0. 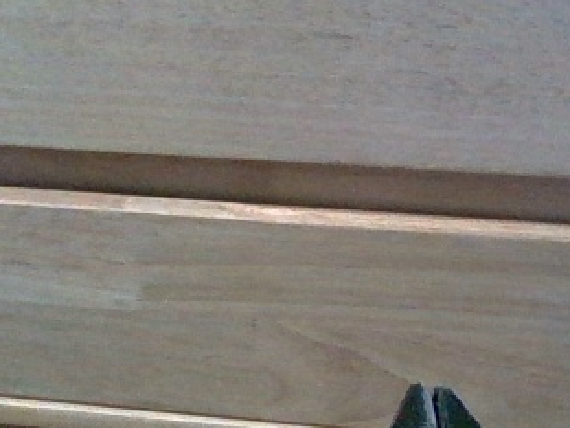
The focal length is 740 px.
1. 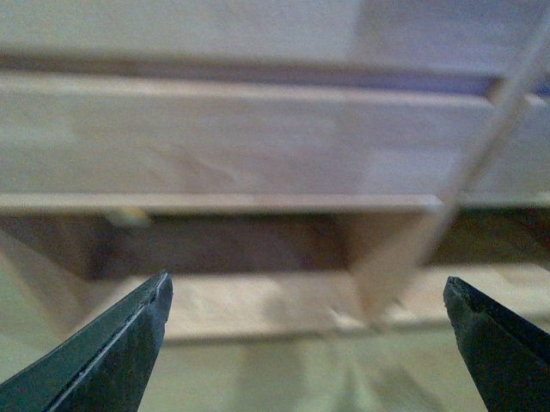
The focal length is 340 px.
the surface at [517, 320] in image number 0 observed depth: 34.0cm
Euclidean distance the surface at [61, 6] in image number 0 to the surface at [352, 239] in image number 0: 15.5cm
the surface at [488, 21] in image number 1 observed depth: 28.3cm
